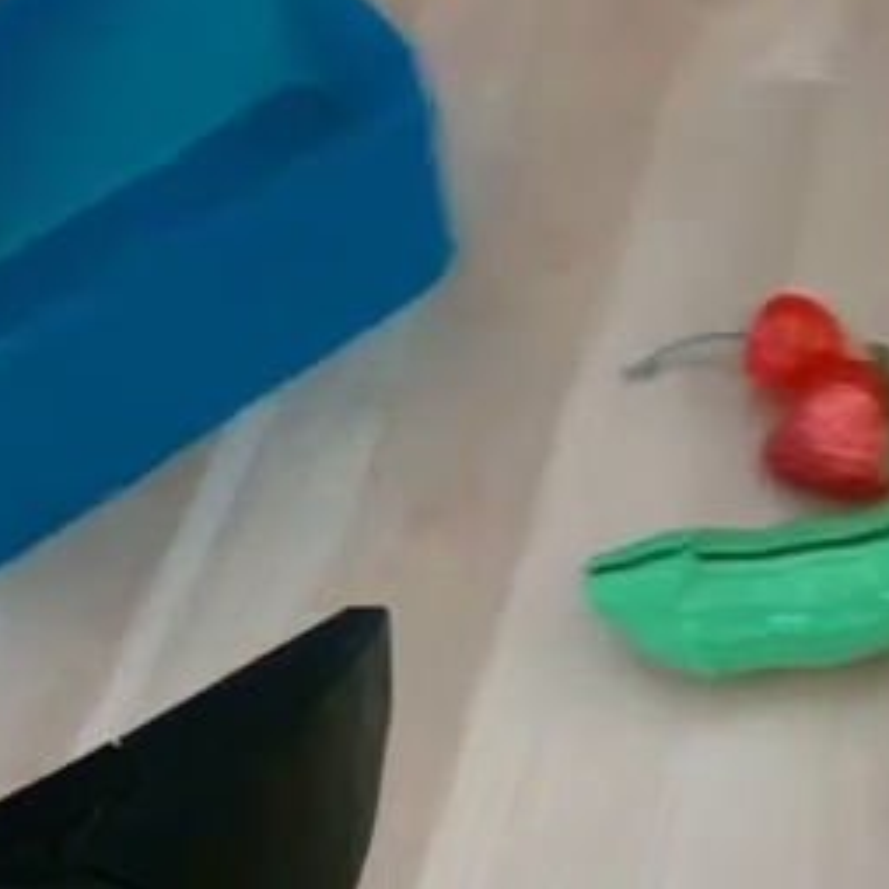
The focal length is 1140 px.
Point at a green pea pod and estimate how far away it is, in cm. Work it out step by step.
Pixel: (824, 593)
Edges: (813, 520), (832, 662)
Apparent size = √((832 - 813)² + (662 - 520)²) = 143 px
Actual size ≈ 2.9 cm
Depth = focal length · actual size / apparent size = 1140 · 2.9 / 143 = 23.1 cm
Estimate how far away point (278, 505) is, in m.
0.29
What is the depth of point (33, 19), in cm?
32.2
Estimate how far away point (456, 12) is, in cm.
37.5
